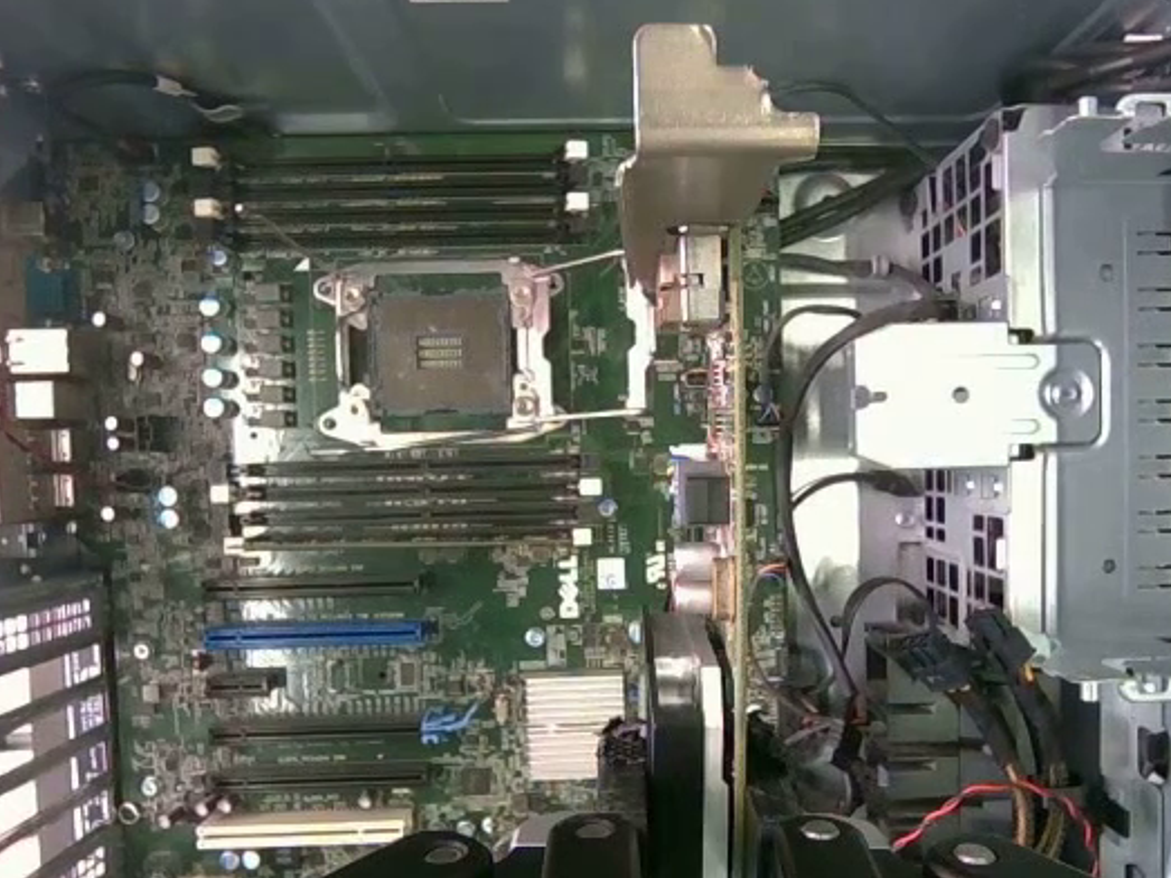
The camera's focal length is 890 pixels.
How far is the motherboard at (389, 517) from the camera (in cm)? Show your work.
True size ≈ 28.1 cm
Edges: (78, 523), (772, 510)
Size in pixels = √((772 - 78)² + (523 - 510)²) = 694 px
Depth = focal length · true size / size in pixels = 890 · 28.1 / 694 = 36.0 cm
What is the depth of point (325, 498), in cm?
35.7
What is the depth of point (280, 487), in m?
0.356
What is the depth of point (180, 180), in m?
0.351
